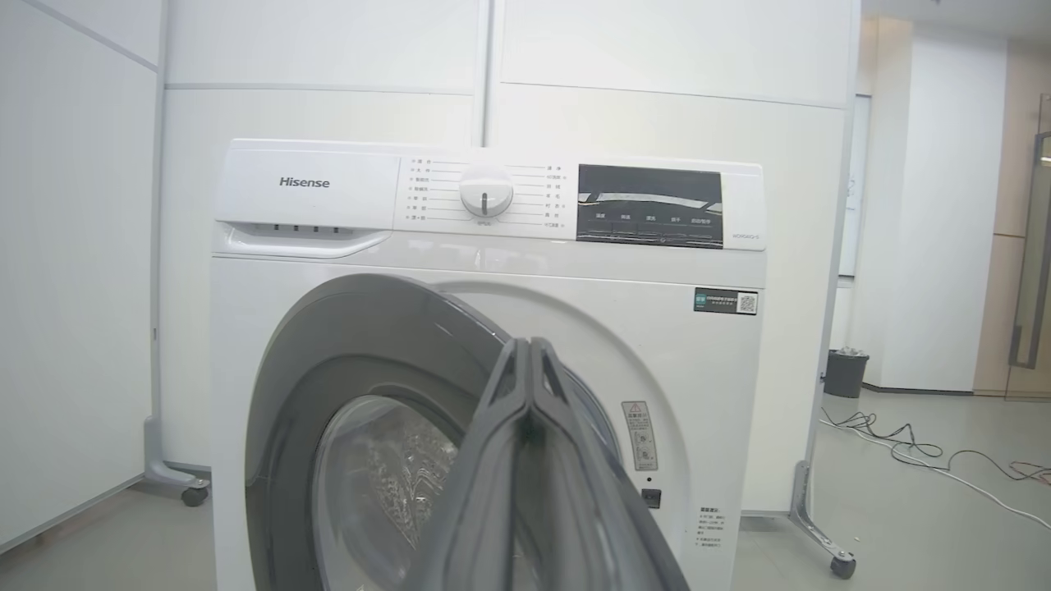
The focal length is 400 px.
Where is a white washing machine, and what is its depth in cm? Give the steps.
Position in the image: (406, 253)
Endpoints: (213, 365), (757, 365)
Span in pixels = 757 - 213 = 544 px
Physical span ~ 55.5 cm
Distance = focal length * physical span / span in pixels = 400 * 55.5 / 544 = 40.8 cm
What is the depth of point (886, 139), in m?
2.521
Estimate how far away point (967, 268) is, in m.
2.399
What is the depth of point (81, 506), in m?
0.918
